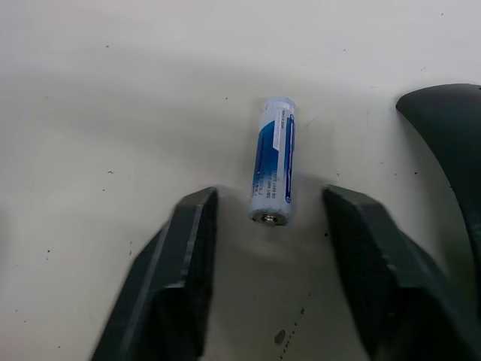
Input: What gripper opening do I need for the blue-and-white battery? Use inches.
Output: 0.5 inches
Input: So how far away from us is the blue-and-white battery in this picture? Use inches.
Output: 3.6 inches
